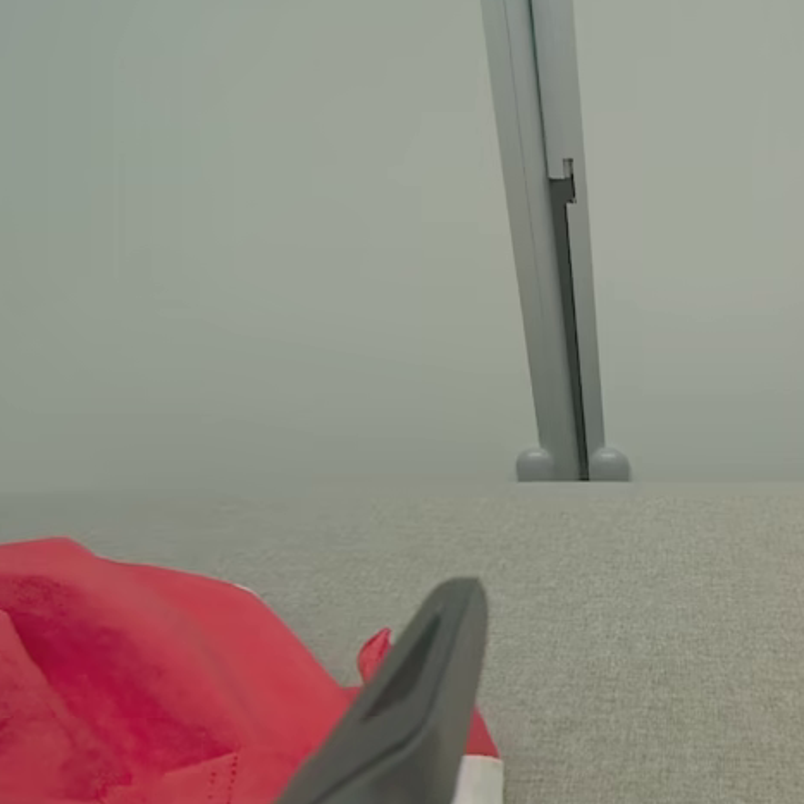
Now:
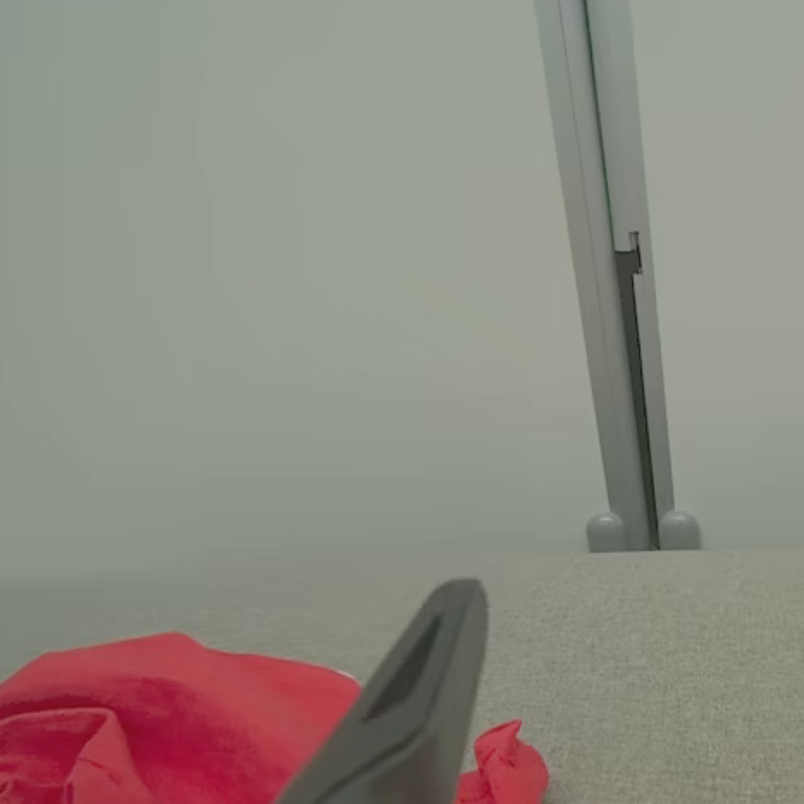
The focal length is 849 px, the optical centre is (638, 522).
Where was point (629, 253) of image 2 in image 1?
[563, 182]
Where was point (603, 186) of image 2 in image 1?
[537, 110]
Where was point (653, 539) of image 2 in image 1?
[582, 472]
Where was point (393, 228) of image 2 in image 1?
[318, 143]
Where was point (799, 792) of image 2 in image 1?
[695, 705]
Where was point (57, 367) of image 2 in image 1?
out of view
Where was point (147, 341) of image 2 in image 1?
[55, 254]
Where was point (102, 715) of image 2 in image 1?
out of view
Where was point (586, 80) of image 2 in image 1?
out of view
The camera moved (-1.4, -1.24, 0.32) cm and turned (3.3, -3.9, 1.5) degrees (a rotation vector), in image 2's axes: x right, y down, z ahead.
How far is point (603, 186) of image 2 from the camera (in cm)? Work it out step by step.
Match in image 1: (537, 110)
Lens distortion: small
With the camera's turn undone = (537, 110) rotated by (-3.3, 3.9, -1.5) degrees = (587, 173)
Shift in x = 587 - 603 = -16 px
Pixels from centre = 587 - 638 = -51 px
Depth = (focal length × move right - pixels from centre × move ahead) / shift = (849 × (-1.4) - (-51) × 0.32) / (-16) = (-1188.6 - (-16.32)) / (-16) = -1172.28 / (-16) = 73.3 cm
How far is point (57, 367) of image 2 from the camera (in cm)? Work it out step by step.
Match in image 1: out of view, so can't triangulate
Depth by eye ≈ 85.6 cm
